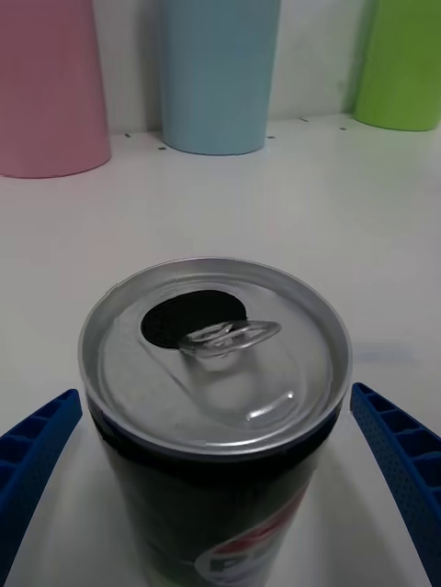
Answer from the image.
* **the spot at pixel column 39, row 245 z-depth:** 29.1 cm
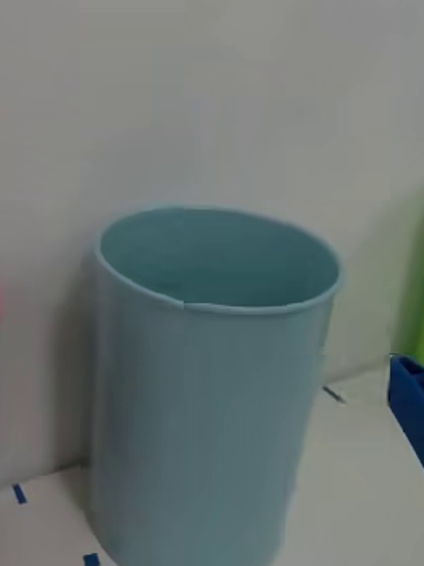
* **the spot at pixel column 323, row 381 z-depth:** 70.0 cm
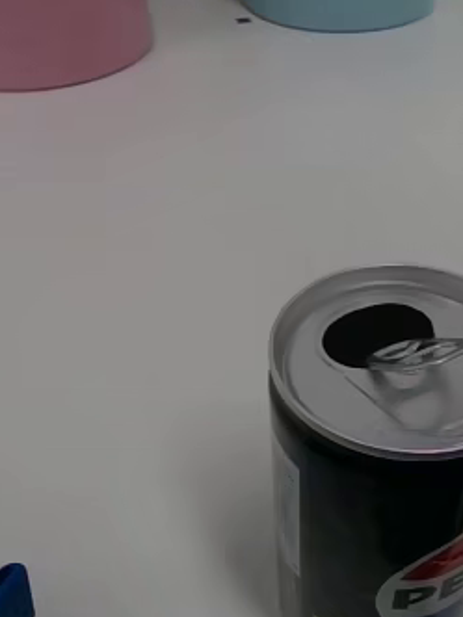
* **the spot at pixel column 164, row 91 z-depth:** 48.3 cm
